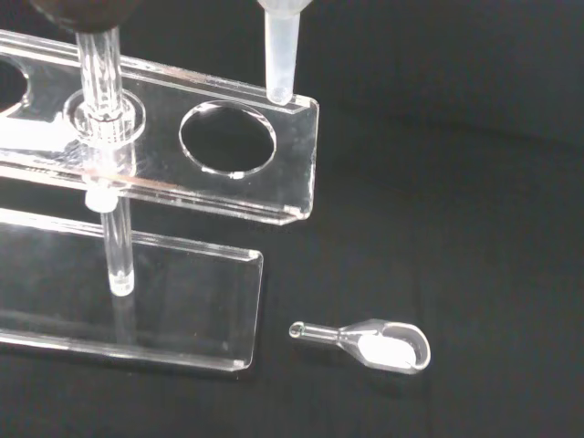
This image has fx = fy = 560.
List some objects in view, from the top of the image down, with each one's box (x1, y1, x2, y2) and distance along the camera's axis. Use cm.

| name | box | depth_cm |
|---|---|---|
| clear glass tube | [77, 28, 134, 296] | 23.2 |
| clear acrylic rack | [0, 31, 318, 371] | 41.5 |
| glass weighing scoop | [289, 319, 431, 375] | 42.0 |

